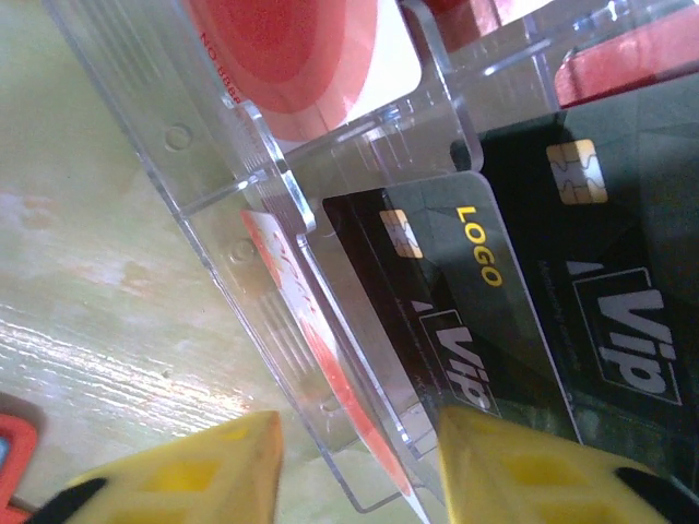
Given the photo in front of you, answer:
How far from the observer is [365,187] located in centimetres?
8.8

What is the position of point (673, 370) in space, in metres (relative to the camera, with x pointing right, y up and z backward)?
(0.057, -0.019, -0.075)

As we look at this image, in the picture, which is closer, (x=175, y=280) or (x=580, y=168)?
(x=580, y=168)

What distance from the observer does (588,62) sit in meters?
0.061

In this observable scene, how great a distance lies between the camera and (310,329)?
0.427 ft

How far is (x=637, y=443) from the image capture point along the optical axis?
9.1 cm

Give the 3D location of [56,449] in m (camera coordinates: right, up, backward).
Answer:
(-0.092, -0.058, -0.130)

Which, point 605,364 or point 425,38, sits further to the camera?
point 605,364

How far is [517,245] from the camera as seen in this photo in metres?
0.087

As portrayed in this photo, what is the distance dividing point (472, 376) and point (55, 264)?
117 mm

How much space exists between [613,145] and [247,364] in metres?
0.117

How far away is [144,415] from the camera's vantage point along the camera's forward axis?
0.442ft

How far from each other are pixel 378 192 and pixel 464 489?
0.057 meters

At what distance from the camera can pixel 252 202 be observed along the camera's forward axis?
12.8cm

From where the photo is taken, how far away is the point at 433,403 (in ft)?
0.393

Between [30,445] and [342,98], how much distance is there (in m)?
0.139

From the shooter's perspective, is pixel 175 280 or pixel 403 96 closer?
pixel 403 96
